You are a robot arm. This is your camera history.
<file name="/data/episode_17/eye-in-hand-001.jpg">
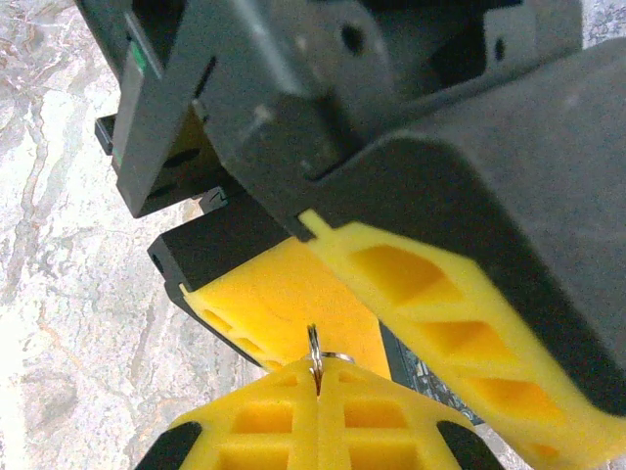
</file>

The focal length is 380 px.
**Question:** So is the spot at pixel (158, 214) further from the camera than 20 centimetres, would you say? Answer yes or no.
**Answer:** Yes

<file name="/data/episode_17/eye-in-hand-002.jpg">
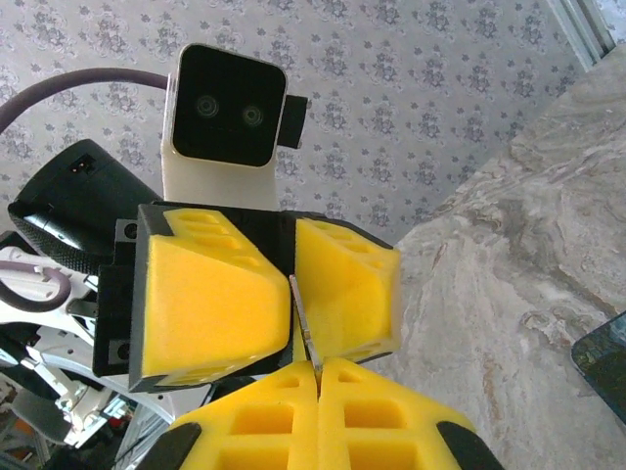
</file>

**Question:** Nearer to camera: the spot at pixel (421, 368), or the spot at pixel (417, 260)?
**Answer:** spot at pixel (421, 368)

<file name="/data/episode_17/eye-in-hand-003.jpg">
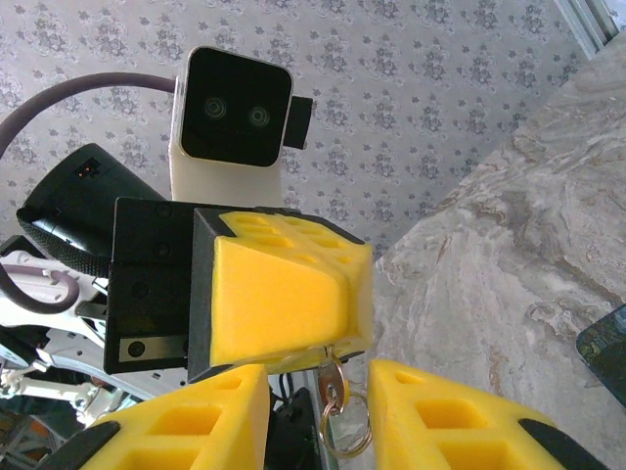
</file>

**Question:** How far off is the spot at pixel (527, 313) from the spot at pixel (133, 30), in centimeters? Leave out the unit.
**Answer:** 66.0

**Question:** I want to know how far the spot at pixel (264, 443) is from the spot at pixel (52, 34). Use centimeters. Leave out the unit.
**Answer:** 70.5

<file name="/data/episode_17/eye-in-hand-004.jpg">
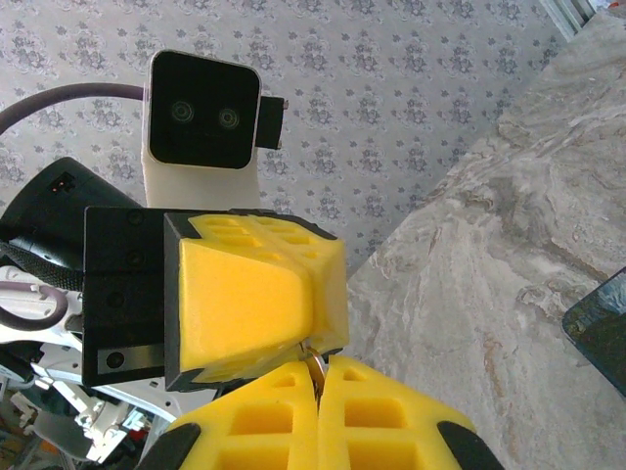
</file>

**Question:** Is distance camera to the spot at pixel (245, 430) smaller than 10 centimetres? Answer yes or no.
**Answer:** Yes

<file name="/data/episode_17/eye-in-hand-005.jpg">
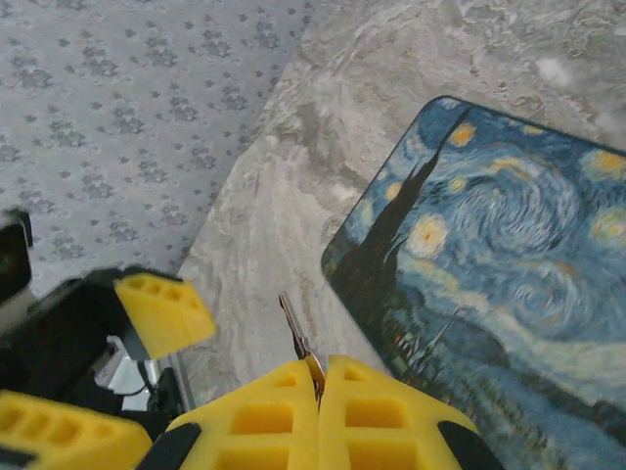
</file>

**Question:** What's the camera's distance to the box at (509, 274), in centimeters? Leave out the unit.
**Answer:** 15.2

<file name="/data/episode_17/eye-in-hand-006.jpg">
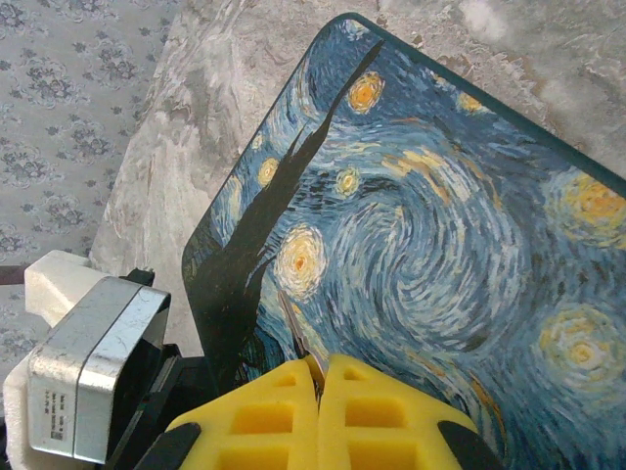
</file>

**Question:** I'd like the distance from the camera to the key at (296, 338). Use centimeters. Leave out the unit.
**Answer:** 11.6

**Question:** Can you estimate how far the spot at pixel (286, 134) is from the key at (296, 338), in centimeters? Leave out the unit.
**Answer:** 7.1

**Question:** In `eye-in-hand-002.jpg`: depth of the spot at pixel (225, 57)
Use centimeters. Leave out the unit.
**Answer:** 14.8

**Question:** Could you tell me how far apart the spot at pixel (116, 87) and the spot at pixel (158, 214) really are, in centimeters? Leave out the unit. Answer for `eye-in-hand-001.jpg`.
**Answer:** 12.6

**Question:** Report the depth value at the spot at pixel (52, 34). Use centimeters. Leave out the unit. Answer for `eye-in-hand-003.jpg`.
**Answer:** 56.8

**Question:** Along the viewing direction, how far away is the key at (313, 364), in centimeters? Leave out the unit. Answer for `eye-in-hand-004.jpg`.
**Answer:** 8.6

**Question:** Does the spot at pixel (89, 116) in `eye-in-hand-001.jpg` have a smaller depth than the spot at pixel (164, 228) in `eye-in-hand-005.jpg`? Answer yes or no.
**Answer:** Yes

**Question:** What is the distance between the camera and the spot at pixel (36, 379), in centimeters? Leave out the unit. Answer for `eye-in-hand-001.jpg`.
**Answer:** 20.7

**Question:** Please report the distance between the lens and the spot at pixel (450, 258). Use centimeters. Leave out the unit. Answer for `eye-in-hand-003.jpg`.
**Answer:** 53.5

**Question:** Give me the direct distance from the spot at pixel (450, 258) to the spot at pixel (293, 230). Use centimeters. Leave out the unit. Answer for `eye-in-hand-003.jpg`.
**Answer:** 45.7

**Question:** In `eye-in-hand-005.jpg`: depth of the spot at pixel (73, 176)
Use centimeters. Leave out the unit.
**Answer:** 58.8

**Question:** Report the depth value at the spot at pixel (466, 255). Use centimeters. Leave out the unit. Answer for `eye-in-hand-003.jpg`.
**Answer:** 51.5

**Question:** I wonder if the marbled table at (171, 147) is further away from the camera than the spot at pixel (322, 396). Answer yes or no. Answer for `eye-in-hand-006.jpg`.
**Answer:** Yes

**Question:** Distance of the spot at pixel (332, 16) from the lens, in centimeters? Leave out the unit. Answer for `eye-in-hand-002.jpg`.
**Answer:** 60.6

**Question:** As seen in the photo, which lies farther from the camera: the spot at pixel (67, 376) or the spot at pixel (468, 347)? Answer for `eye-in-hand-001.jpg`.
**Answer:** spot at pixel (67, 376)

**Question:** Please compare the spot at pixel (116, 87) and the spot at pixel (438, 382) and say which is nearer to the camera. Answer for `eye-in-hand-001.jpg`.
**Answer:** spot at pixel (438, 382)

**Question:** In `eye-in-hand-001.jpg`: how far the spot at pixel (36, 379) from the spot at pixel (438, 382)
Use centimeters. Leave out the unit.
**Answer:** 21.2

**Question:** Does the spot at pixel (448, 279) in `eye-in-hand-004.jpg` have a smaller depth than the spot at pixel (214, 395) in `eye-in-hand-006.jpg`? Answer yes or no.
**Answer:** No

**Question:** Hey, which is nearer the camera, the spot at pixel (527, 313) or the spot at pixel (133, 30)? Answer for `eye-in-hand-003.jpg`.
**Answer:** spot at pixel (527, 313)

